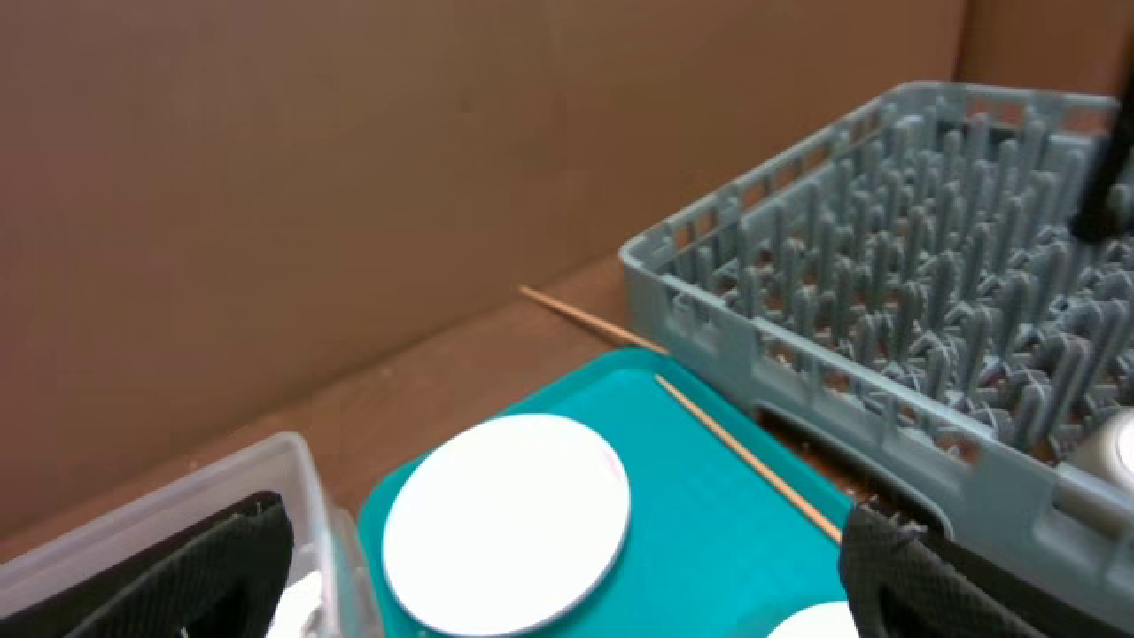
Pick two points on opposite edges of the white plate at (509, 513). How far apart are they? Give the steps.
True size ≈ 18.4 cm
Edges: (387, 525), (626, 525)
Apparent size = 626 - 387 = 239 px
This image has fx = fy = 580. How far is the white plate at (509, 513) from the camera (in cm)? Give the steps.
Depth = focal length · true size / apparent size = 580 · 18.4 / 239 = 44.7 cm
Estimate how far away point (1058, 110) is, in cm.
59.3
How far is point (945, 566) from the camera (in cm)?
7.1
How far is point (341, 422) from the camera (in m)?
0.58
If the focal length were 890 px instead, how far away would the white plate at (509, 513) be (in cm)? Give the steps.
Depth = focal length · true size / apparent size = 890 · 18.4 / 239 = 68.5 cm
